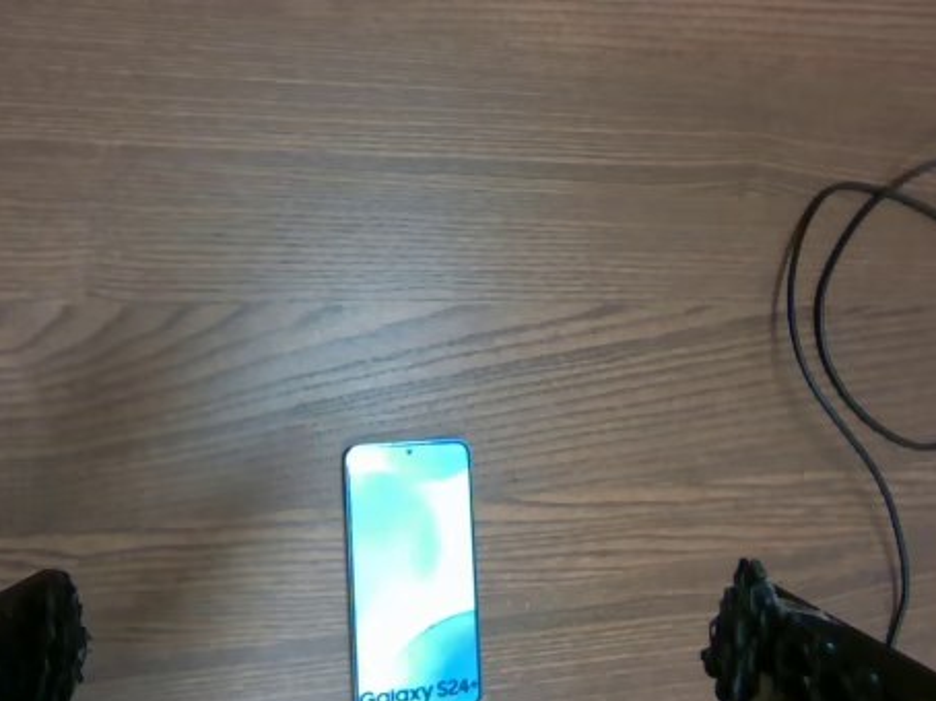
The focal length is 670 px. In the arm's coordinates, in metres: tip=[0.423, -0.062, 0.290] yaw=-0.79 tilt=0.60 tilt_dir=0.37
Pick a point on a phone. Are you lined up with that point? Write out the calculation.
Phone: at (415, 629)
Where the gripper would land if it went straight down: (271, 475)
Gap right in the image ≈ 0.083 m
Gap up in the image ≈ -0.089 m
Image right, in the arm's axes = (cos(yaw), sin(yaw)) = (cos(-0.79), sin(-0.79)) = (0.704, -0.710)
Image up, in the arm's axes = (-sin(yaw), cos(yaw)) = (0.710, 0.704)
Move = gap right · image right + gap up · image up = 0.083 · (0.704, -0.710) + (-0.089) · (0.710, 0.704) = (-0.005, -0.122) m
Target = tip + move = (0.423, -0.062) + (-0.005, -0.122) = (0.418, -0.184) m
Length of the move = √((-0.005)² + (-0.122)²) = 0.122 m
Lined up (within 0.02 m)? 0.122 ≥ 0.02, so no
